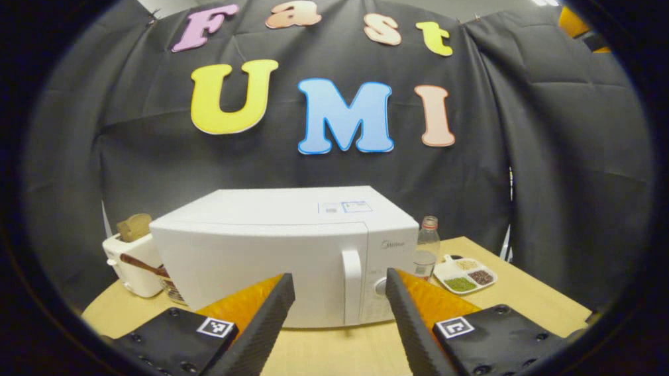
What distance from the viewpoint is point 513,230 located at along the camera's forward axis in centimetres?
70.1

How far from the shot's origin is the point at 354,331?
316 millimetres

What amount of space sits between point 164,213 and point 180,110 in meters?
0.444

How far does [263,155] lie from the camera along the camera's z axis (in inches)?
27.11

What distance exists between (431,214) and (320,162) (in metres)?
0.514

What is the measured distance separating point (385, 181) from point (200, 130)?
723mm

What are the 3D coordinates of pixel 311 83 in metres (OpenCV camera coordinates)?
(-0.086, -0.432, 0.678)

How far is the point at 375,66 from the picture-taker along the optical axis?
2.348 feet

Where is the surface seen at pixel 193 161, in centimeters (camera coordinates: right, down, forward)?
(-50.2, -9.9, 62.5)

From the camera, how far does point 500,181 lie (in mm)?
752

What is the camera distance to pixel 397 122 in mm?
763

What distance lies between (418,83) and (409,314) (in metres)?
0.949

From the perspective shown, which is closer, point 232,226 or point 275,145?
point 232,226

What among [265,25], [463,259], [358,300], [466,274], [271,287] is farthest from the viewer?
[265,25]

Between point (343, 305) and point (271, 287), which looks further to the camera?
point (343, 305)

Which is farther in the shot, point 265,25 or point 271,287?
point 265,25

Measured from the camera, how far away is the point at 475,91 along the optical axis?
2.568 feet

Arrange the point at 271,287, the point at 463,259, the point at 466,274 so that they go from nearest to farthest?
1. the point at 271,287
2. the point at 466,274
3. the point at 463,259

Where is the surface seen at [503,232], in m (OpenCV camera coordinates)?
(0.816, 0.256, 0.757)

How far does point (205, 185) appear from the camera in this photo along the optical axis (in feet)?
2.129

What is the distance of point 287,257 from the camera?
266 mm

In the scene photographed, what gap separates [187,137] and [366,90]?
27.38 inches

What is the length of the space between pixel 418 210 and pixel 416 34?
3.296 feet
